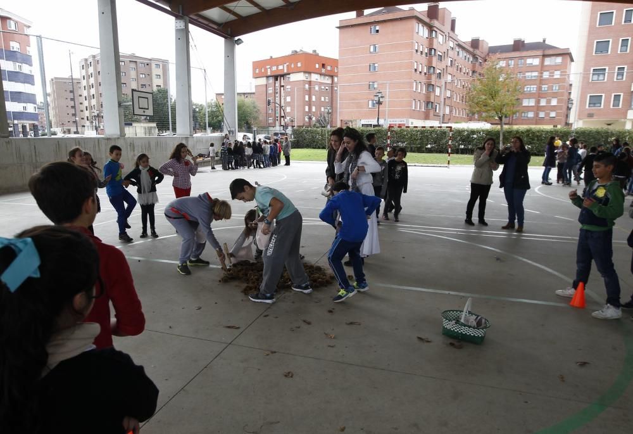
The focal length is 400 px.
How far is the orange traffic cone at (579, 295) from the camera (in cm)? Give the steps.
Edge pixels: (580, 282), (580, 308)
Physical span ≈ 30.8 cm
Apparent span = 308 − 282 = 26 px
Distance from the camera = focal length × physical span ÷ apparent span = 400 × 30.8 ÷ 26 = 473.8 cm
